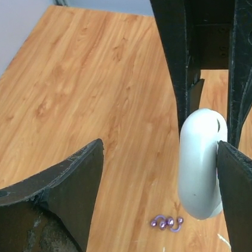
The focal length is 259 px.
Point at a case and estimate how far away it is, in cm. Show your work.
Pixel: (200, 164)
Edge pixels: (198, 219), (205, 108)
Span in the image = √((205 − 198)² + (219 − 108)²) = 111 px
True span ≈ 6.7 cm
Distance from the camera = focal length × true span ÷ span in the image = 259 × 6.7 ÷ 111 = 15.6 cm
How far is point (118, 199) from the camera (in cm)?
48.9
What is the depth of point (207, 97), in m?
0.599
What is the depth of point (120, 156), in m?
0.533
